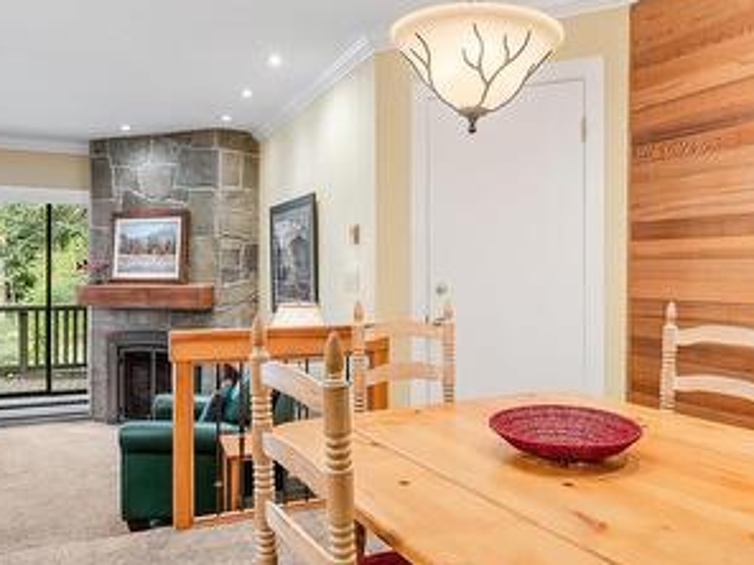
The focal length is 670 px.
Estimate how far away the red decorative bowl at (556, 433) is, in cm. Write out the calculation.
Opposite edges: (488, 424), (638, 441)
True span: about 35.9 cm
Span in the image = sqrt((638 - 488)^2 + (441 - 424)^2) = 151 px
Depth = focal length * true span / span in the image = 670 * 35.9 / 151 = 159.3 cm
